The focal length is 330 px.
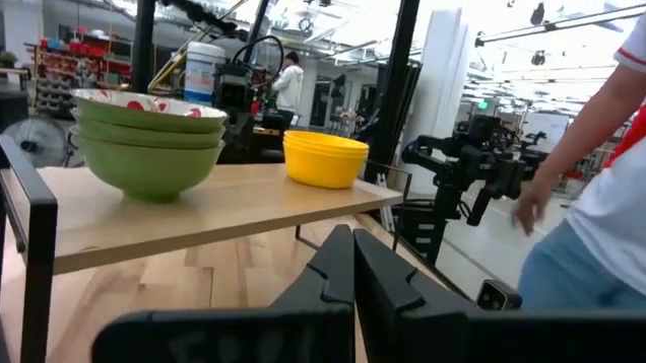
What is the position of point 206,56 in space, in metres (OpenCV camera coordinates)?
(-0.186, -0.200, 0.526)

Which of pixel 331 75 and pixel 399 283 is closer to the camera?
pixel 399 283

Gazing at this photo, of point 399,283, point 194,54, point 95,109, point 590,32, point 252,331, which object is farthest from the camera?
point 590,32

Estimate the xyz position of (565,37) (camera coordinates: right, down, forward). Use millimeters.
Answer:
(2622, -1566, 3513)

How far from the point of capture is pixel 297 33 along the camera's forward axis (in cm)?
407.2

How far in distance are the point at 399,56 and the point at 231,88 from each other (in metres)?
0.433

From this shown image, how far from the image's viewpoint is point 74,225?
23.0 centimetres

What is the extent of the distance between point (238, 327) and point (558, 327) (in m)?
0.035

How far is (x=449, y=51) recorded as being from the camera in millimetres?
2958

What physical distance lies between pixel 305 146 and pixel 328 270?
0.375 m

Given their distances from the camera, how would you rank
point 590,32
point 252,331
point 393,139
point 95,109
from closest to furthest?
point 252,331 → point 95,109 → point 393,139 → point 590,32

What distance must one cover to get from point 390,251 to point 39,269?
20.6 cm

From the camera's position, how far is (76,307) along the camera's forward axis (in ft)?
1.005

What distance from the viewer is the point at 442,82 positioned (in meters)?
2.997

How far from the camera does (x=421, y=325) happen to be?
5.1 centimetres

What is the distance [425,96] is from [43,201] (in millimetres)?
3167

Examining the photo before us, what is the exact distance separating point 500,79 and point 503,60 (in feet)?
0.707

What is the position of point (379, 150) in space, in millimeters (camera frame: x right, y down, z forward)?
(148, -81, 862)

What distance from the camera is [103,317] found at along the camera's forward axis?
0.301 meters

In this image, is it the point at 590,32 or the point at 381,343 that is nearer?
the point at 381,343

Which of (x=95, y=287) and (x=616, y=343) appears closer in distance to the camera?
(x=616, y=343)

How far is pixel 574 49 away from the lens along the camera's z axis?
3.515m

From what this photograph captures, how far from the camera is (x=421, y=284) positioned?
6.8 centimetres
